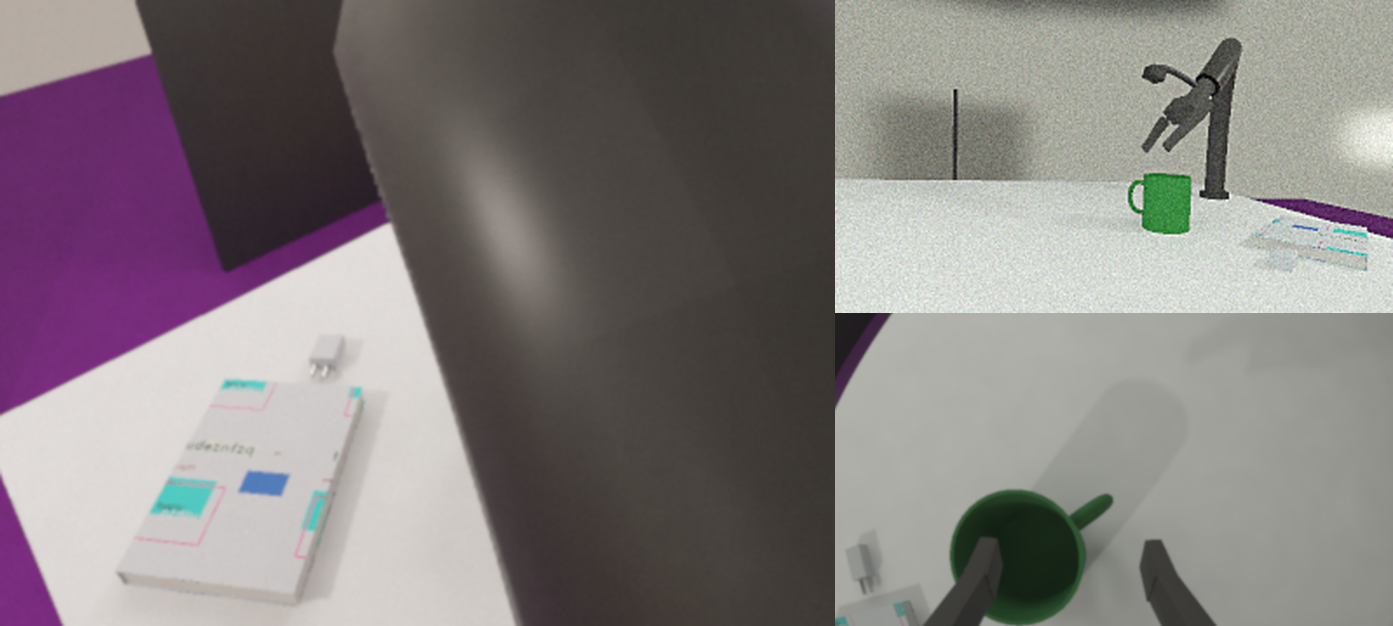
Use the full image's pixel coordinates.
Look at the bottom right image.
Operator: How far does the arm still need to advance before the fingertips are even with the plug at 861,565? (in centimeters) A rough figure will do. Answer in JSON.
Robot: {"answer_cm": 8}
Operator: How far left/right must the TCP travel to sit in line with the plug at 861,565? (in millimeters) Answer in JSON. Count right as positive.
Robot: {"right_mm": -242}
